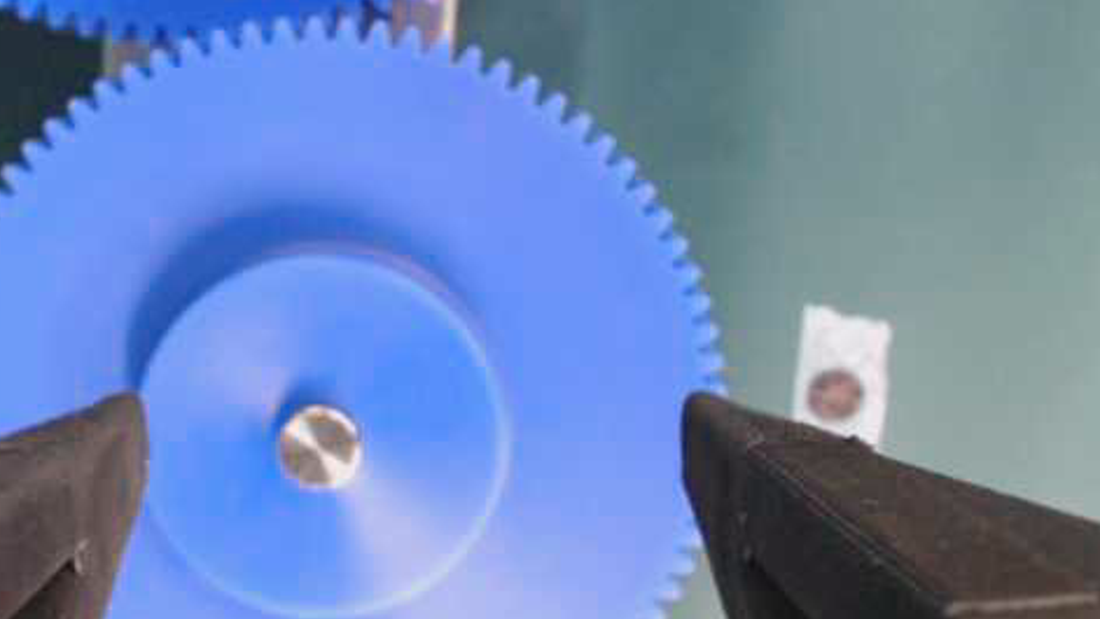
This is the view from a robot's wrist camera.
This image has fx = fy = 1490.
The camera's distance to the grey metal shaft comes out to 7 in.
The distance between the lens and the small gear is 8 in.
